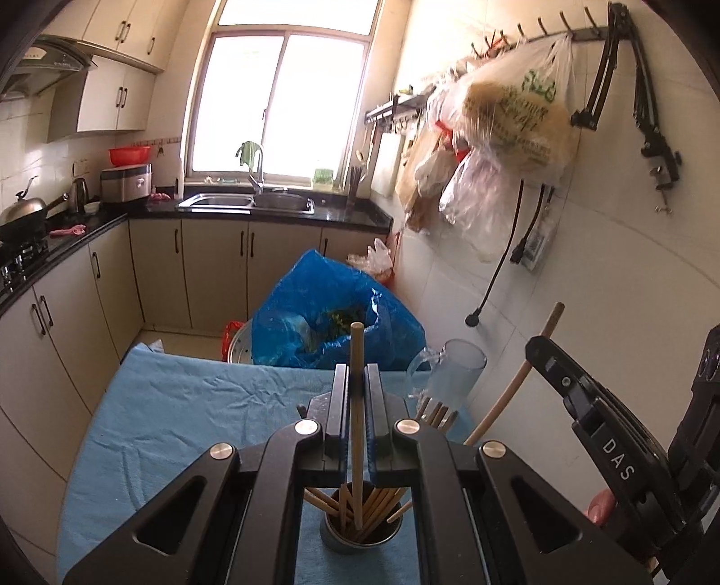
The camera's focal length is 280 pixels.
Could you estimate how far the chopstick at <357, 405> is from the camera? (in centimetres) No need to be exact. 11 centimetres
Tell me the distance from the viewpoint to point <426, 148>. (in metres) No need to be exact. 0.81 metres
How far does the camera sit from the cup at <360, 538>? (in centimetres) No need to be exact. 21 centimetres
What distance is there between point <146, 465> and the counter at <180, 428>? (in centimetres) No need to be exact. 9 centimetres
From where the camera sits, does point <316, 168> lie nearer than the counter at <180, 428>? Nope
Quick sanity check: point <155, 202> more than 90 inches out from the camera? Nope
